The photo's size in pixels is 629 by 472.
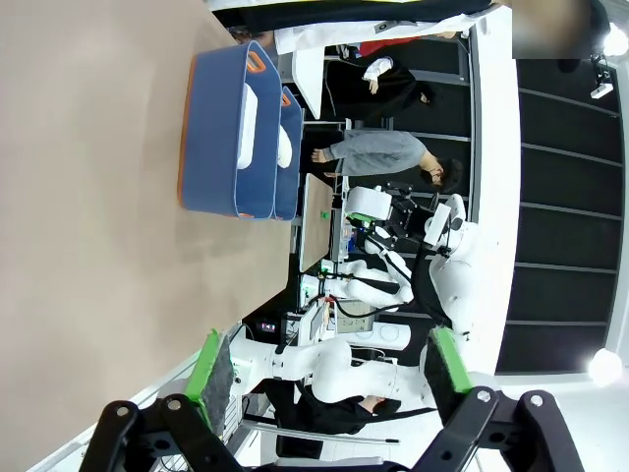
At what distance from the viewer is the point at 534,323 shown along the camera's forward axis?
3.928 m

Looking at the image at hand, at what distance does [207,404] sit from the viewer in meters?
0.117

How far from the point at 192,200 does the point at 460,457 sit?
0.488 m

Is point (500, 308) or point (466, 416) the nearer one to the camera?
point (466, 416)

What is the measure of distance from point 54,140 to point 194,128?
0.256 m

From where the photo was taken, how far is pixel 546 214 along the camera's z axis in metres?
3.882

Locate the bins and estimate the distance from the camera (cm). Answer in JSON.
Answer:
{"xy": [211, 129], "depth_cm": 47.9}

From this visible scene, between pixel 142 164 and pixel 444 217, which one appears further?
pixel 444 217

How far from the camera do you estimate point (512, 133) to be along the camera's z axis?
396.6 cm

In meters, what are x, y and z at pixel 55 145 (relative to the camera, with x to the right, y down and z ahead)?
(-0.248, -0.102, 0.254)

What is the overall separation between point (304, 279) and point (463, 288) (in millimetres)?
1604

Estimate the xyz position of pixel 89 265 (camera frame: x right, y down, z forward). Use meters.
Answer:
(-0.245, 0.012, 0.321)

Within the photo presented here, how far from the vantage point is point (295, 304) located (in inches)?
80.54

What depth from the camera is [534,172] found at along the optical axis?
391.1 centimetres

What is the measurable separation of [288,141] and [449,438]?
756 mm

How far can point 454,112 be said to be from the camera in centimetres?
424.3

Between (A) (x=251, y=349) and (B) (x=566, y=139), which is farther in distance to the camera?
(B) (x=566, y=139)

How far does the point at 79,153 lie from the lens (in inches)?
11.35
